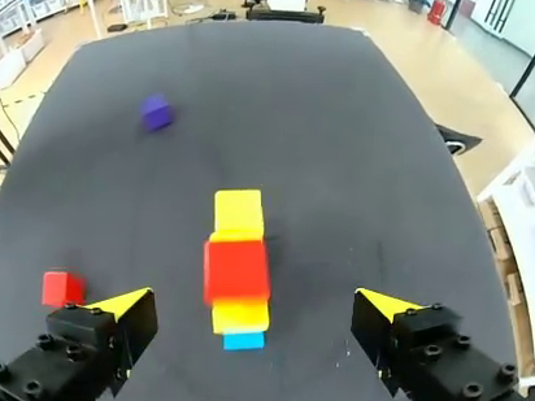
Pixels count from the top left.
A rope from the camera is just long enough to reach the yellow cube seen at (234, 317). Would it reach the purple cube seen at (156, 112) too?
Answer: No
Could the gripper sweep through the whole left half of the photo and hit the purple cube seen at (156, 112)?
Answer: Yes
